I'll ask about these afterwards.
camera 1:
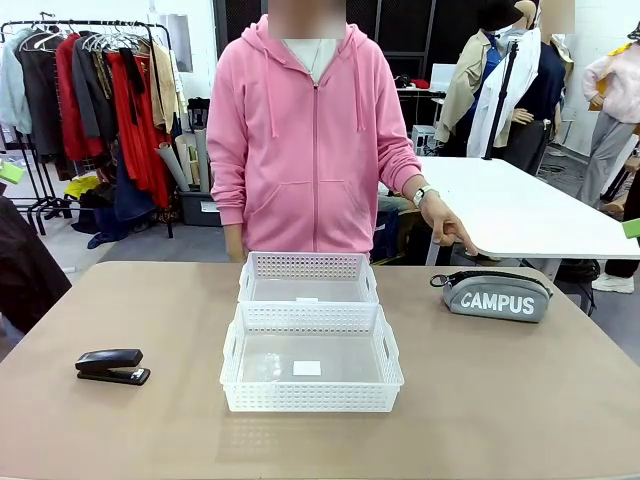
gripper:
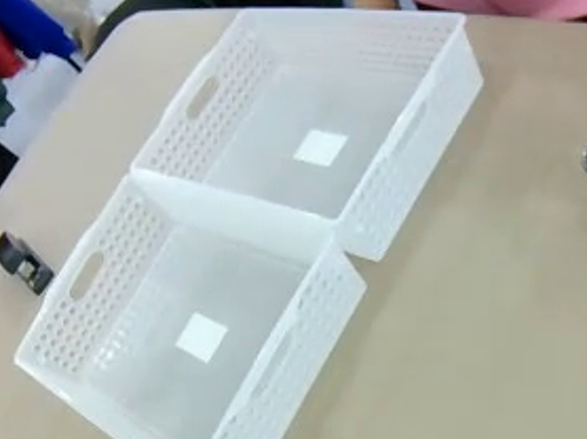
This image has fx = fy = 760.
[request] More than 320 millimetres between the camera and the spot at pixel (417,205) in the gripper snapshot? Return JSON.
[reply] {"estimate": true}
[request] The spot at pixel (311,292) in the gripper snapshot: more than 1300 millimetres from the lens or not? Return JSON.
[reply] {"estimate": false}
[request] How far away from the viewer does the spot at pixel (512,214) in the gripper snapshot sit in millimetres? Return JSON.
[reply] {"estimate_mm": 565}
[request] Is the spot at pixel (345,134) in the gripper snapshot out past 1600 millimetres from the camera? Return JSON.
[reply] {"estimate": false}
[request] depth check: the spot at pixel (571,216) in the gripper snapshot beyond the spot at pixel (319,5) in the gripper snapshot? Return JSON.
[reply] {"estimate": false}
